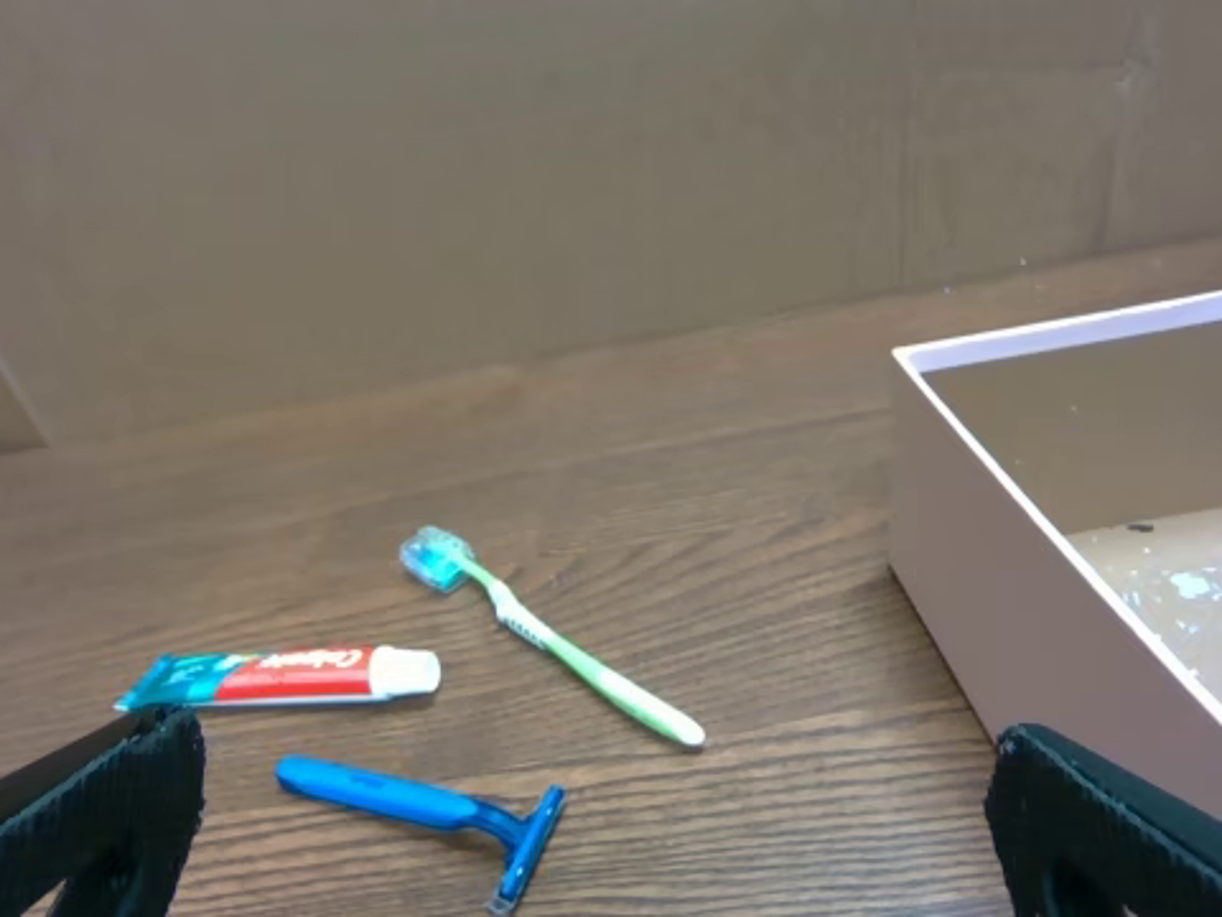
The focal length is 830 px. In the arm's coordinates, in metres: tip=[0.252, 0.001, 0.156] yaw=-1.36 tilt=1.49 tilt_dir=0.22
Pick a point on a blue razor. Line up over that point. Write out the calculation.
Blue razor: at (327, 780)
Going straight down, the gripper lands: below the picture
Gap right in the picture ≈ -0.122 m
Gap up in the picture ≈ 0.133 m
Picture right, in the arm's axes = (cos(yaw), sin(yaw)) = (cos(-1.36), sin(-1.36)) = (0.209, -0.978)
Picture up, in the arm's axes = (-sin(yaw), cos(yaw)) = (0.978, 0.209)
Move = gap right · picture right + gap up · picture up = -0.122 · (0.209, -0.978) + 0.133 · (0.978, 0.209) = (0.105, 0.147) m
Goal = tip + move = (0.252, 0.001) + (0.105, 0.147) = (0.357, 0.148) m
Length of the move = √(0.105² + 0.147²) = 0.181 m
Lined up before the move (within 0.02 m)? 0.181 ≥ 0.02, so no
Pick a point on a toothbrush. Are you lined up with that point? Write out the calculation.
Toothbrush: at (441, 561)
Going straight down, the gripper lands: below the picture
Gap right in the picture ≈ -0.099 m
Gap up in the picture ≈ 0.257 m
Picture right, in the arm's axes = (cos(yaw), sin(yaw)) = (cos(-1.36), sin(-1.36)) = (0.209, -0.978)
Picture up, in the arm's axes = (-sin(yaw), cos(yaw)) = (0.978, 0.209)
Move = gap right · picture right + gap up · picture up = -0.099 · (0.209, -0.978) + 0.257 · (0.978, 0.209) = (0.231, 0.151) m
Goal = tip + move = (0.252, 0.001) + (0.231, 0.151) = (0.483, 0.152) m
Length of the move = √(0.231² + 0.151²) = 0.276 m
Lined up (within 0.02 m)? 0.276 ≥ 0.02, so no
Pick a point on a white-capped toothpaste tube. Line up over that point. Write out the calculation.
White-capped toothpaste tube: at (350, 673)
Going straight down, the gripper lands: below the picture
Gap right in the picture ≈ -0.124 m
Gap up in the picture ≈ 0.181 m
Picture right, in the arm's axes = (cos(yaw), sin(yaw)) = (cos(-1.36), sin(-1.36)) = (0.209, -0.978)
Picture up, in the arm's axes = (-sin(yaw), cos(yaw)) = (0.978, 0.209)
Move = gap right · picture right + gap up · picture up = -0.124 · (0.209, -0.978) + 0.181 · (0.978, 0.209) = (0.151, 0.159) m
Goal = tip + move = (0.252, 0.001) + (0.151, 0.159) = (0.403, 0.160) m
Length of the move = √(0.151² + 0.159²) = 0.219 m
Lined up before the move (within 0.02 m)? 0.219 ≥ 0.02, so no
